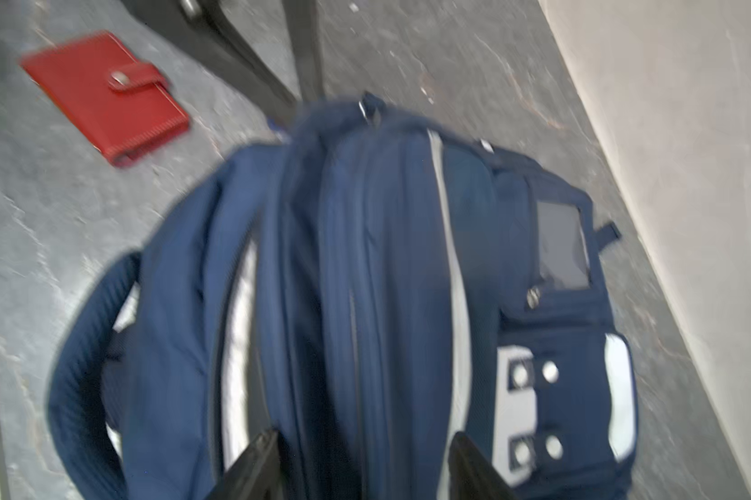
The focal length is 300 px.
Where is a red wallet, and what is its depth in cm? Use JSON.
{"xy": [107, 89], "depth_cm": 26.5}
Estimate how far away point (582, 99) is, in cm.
47.1
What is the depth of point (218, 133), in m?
0.297
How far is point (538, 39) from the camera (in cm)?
47.0
